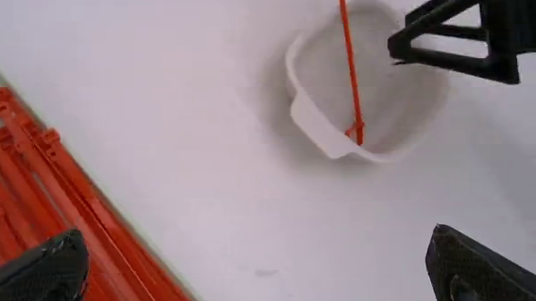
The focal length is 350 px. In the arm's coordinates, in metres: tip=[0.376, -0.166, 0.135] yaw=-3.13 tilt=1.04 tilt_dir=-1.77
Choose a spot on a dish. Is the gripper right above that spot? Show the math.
Dish: pixel (313, 119)
Going straight down, the gripper lands at: (176, 295)
Offset right in the picture: about 0.088 m
Offset up in the picture: about 0.126 m
Picture right, in the arm's axes = (cos(yaw), sin(yaw)) = (cos(-3.13), sin(-3.13)) = (-1.000, -0.012)
Picture up, in the arm's axes = (-sin(yaw), cos(yaw)) = (0.012, -1.000)
Move = offset right * picture right + offset up * picture up = 0.088 * (-1.000, -0.012) + 0.126 * (0.012, -1.000) = (-0.086, -0.127) m
Goal = tip + move = (0.376, -0.166) + (-0.086, -0.127) = (0.290, -0.293) m
Length of the move = sqrt((-0.086)^2 + (-0.127)^2) = 0.153 m
Lined up (within 0.02 m)? 0.153 >= 0.02, so no
